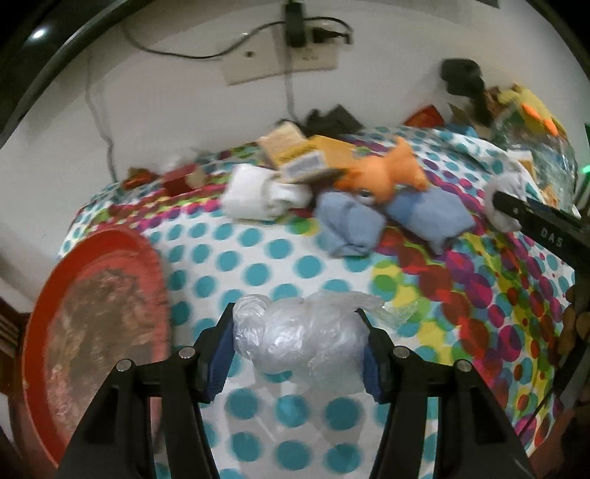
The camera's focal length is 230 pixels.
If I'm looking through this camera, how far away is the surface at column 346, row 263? 19.1 cm
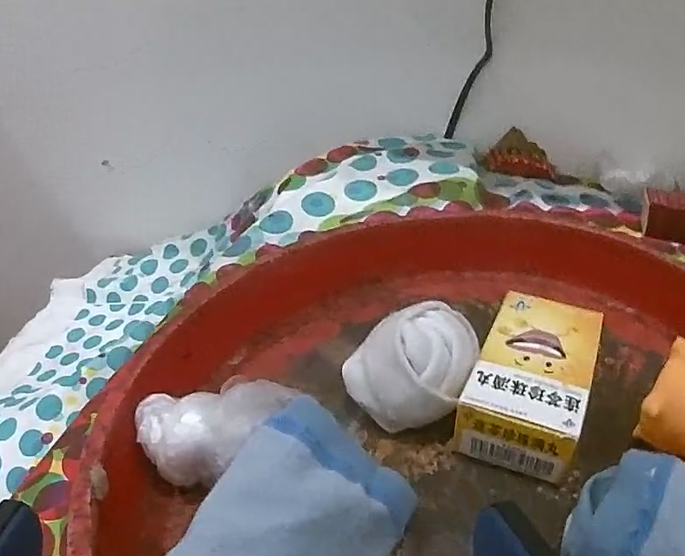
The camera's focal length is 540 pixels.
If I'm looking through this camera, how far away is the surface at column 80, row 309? 61.3 cm
